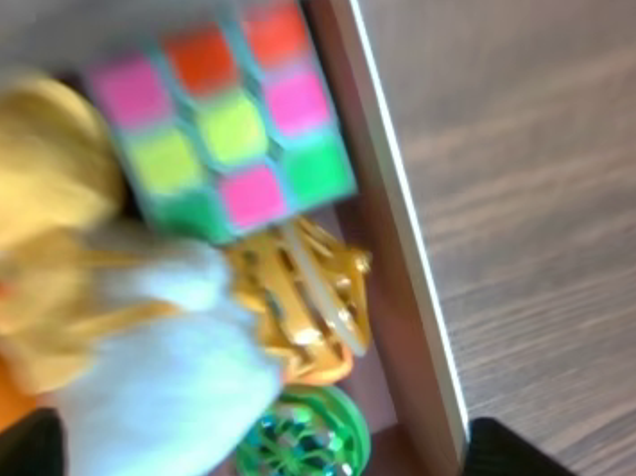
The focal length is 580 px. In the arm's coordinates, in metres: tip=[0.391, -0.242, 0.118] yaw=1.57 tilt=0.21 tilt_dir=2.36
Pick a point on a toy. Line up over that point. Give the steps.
Toy: at (215, 104)
Where the gripper would land: (227, 277)
Gap right in the picture ≈ -0.002 m
Gap up in the picture ≈ 0.047 m
Picture right, in the arm's axes = (cos(yaw), sin(yaw)) = (cos(1.57), sin(1.57)) = (0.001, 1.000)
Picture up, in the arm's axes = (-sin(yaw), cos(yaw)) = (-1.000, 0.001)
Move = gap right * picture right + gap up * picture up = -0.002 * (0.001, 1.000) + 0.047 * (-1.000, 0.001) = (-0.047, -0.002) m
New position = tip + move = (0.391, -0.242) + (-0.047, -0.002) = (0.344, -0.244) m
Distance to move = sqrt((-0.047)^2 + (-0.002)^2) = 0.047 m
Already lined up (within 0.02 m)? 0.047 >= 0.02, so no
